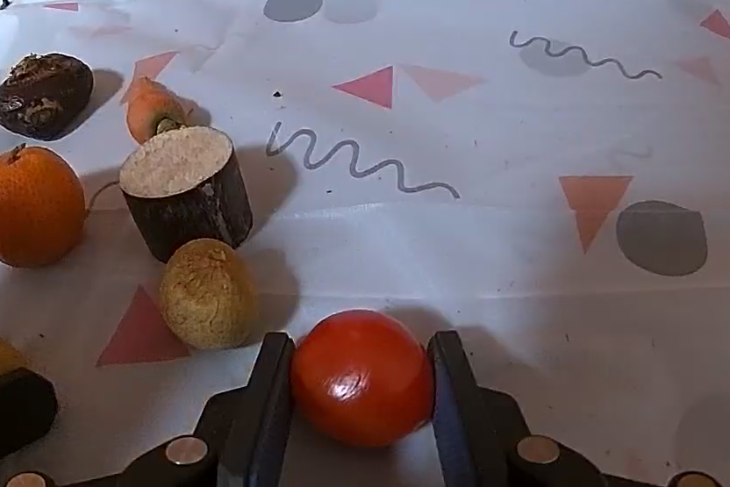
narrower than 1 cm, the red tomato?
Options: Yes | No
No

How far is the small orange seen at (27, 198) from me, looking through this camera?
Options: 7.1 cm | 13.8 cm
13.8 cm

How far does the dark round fruit seen at (46, 92) sit from the small orange seen at (27, 198)?
Options: 5.7 cm | 11.4 cm | 8.0 cm | 4.0 cm
8.0 cm

Which of the red tomato and the dark round fruit seen at (46, 92) is at the front, depth-wise?
Options: the dark round fruit | the red tomato
the red tomato

